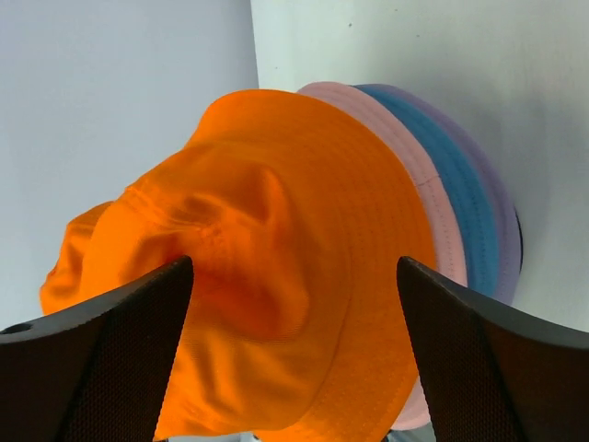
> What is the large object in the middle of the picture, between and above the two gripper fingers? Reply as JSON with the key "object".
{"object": "orange hat"}
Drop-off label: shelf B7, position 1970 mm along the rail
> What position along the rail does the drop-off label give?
1970 mm
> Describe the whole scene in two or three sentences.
A stack of fabric brimmed hats sits on a plain pale surface, with a bright orange one on top and pink, blue and purple brims showing beneath it. Two dark gripper fingers reach in from the bottom left and bottom right, on either side of part of the orange hat.
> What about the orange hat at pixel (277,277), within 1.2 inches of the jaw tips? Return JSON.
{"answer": true}
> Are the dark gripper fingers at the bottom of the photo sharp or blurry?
Blurry, out of focus
